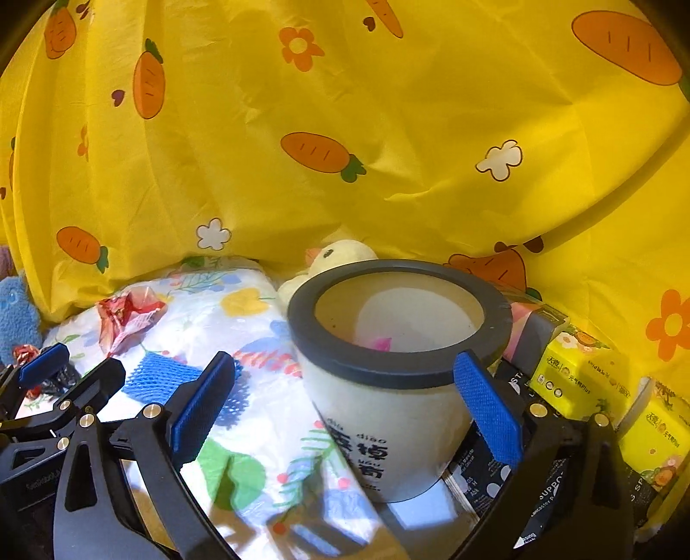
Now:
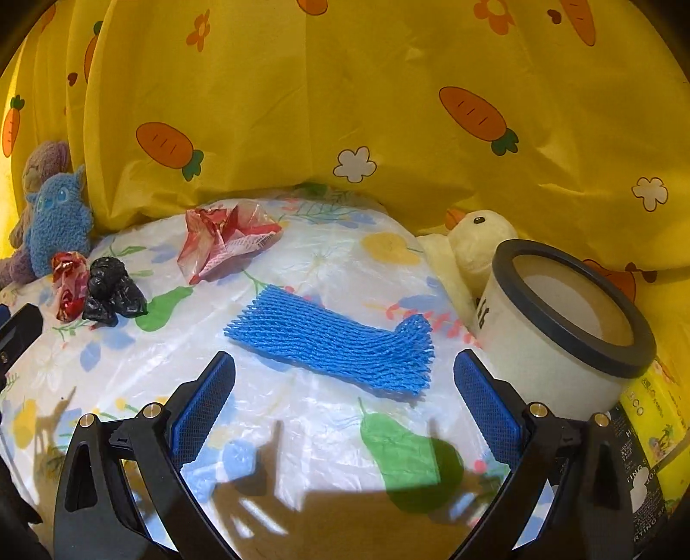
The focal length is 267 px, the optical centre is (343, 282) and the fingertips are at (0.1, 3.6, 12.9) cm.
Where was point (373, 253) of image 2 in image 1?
[228, 310]
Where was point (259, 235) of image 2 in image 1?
[148, 313]
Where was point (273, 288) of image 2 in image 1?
[151, 354]
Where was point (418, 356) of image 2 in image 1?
[237, 392]
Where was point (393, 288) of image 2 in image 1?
[241, 337]
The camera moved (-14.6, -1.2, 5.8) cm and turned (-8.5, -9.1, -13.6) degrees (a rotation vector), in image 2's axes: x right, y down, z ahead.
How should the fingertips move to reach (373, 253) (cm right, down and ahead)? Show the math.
In image 1: (228, 310)
Lens distortion: too large to triangulate
Depth by eye ≈ 33.6 cm
Right of the camera = (x - centre x) * depth / focal length = (373 - 343) * 33.6 / 267 = 3.8 cm
Down from the camera = (y - centre y) * depth / focal length = (253 - 282) * 33.6 / 267 = -3.6 cm
Offset = (right, down, depth) - fingertips = (3.8, -3.6, 33.6) - (0.1, 3.6, 12.9) = (3.7, -7.2, 20.7) cm
Between the fingers? no
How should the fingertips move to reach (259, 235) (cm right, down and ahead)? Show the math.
In image 1: (148, 313)
Lens distortion: too large to triangulate
Depth by eye ≈ 33.6 cm
Right of the camera ≈ -11.0 cm
Down from the camera ≈ -6.2 cm
Offset = (right, down, depth) - fingertips = (-11.0, -6.2, 33.6) - (0.1, 3.6, 12.9) = (-11.1, -9.8, 20.7) cm
Between the fingers? no
